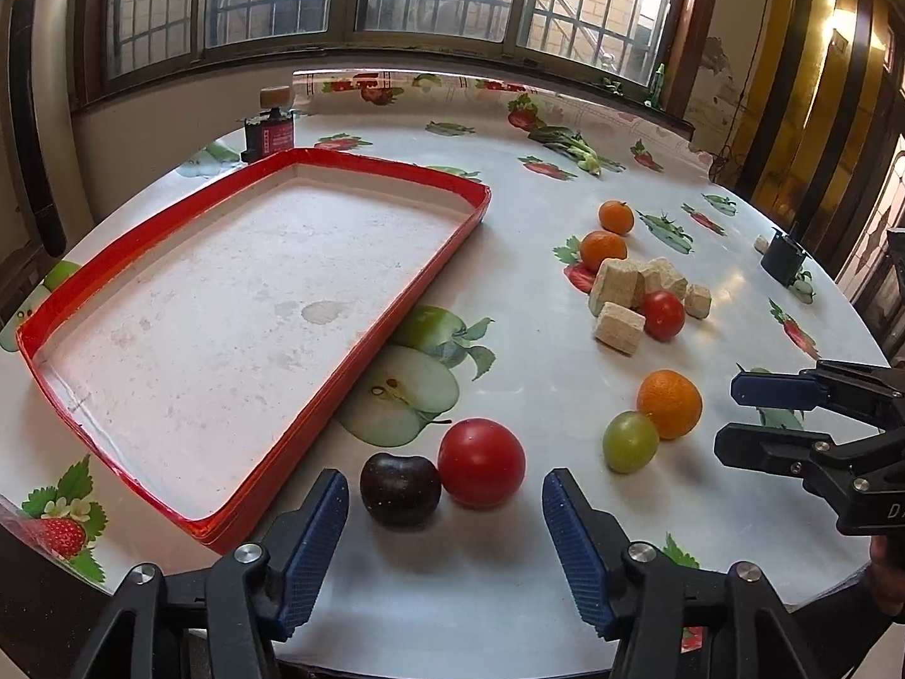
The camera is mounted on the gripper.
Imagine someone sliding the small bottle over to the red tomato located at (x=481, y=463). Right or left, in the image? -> right
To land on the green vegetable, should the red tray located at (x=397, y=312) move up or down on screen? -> up
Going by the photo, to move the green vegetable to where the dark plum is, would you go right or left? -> left
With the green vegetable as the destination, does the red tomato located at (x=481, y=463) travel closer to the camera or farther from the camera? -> farther
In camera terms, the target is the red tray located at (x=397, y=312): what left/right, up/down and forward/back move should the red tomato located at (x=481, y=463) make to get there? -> left 3.5 cm, then up 5.9 cm, then forward 5.2 cm
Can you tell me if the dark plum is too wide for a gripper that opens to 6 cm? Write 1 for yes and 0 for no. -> 0
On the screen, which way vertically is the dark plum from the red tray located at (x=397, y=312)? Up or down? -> down
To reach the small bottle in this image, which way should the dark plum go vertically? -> up
